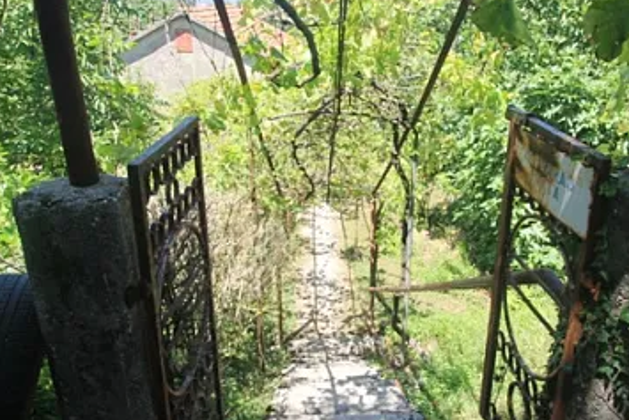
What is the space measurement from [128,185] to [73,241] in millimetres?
240

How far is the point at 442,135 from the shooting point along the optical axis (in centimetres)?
921

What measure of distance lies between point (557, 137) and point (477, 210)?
6.99 meters

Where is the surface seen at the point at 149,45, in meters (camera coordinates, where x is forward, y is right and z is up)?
(22.97, -6.47, 6.51)

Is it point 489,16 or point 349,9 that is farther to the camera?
point 349,9

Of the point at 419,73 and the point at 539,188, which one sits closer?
the point at 539,188

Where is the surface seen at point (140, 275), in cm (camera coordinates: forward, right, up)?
(190, -57, -22)

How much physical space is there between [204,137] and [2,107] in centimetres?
295

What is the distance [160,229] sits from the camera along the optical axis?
211 cm

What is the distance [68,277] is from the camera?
181 cm

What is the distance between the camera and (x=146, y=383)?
2005mm

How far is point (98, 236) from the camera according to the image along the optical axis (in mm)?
1772

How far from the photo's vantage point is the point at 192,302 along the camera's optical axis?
2.52m

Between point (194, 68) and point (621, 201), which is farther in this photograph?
point (194, 68)

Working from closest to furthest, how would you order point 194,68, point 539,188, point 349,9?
point 539,188 < point 349,9 < point 194,68

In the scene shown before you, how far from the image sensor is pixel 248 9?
3.53m

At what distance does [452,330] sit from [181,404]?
5.40 meters

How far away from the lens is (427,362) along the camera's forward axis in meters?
6.18

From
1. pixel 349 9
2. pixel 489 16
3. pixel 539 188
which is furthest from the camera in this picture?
pixel 349 9

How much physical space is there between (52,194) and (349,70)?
2.91 meters

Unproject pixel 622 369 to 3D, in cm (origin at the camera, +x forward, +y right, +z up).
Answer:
(195, 110, -57)

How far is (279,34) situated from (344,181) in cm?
307

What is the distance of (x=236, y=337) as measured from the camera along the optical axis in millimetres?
5808
